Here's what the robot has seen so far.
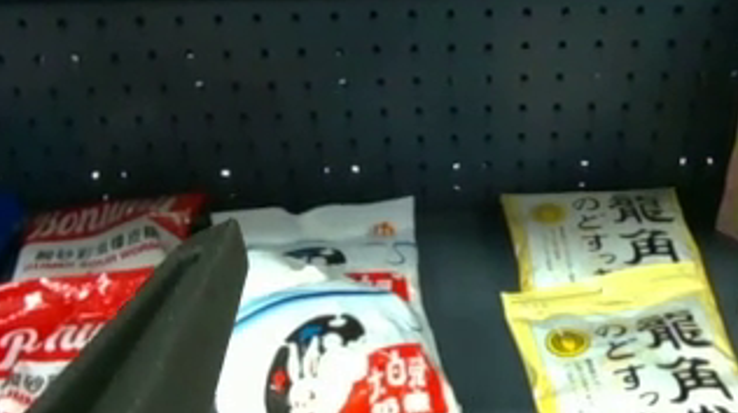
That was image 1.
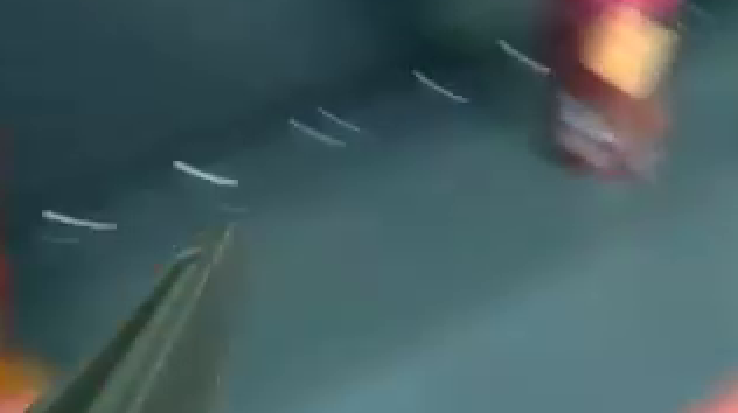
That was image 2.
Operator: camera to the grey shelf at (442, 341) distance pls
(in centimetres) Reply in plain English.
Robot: Depth: 36.1 centimeters.
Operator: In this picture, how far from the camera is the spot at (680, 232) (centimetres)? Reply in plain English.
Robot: Depth: 40.3 centimeters.
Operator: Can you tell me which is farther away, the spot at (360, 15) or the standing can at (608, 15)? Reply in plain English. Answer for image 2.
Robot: The spot at (360, 15) is the more distant one.
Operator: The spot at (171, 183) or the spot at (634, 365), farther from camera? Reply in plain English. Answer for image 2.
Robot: Probably the spot at (171, 183).
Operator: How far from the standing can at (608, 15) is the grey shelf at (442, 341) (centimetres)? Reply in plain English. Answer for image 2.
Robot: Somewhere around 18.2 centimeters.
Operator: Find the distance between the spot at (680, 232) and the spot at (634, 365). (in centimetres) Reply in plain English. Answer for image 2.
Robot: Close to 10.6 centimeters.
